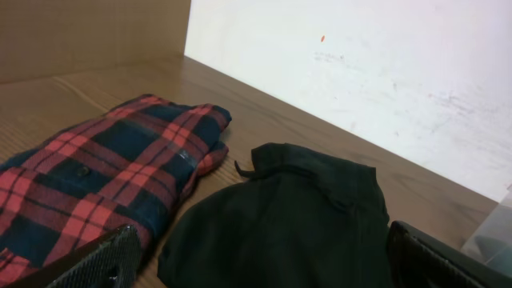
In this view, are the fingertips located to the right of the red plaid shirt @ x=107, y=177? Yep
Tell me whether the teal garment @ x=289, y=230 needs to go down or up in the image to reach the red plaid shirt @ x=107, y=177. Up
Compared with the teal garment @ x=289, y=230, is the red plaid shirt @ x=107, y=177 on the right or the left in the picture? Left
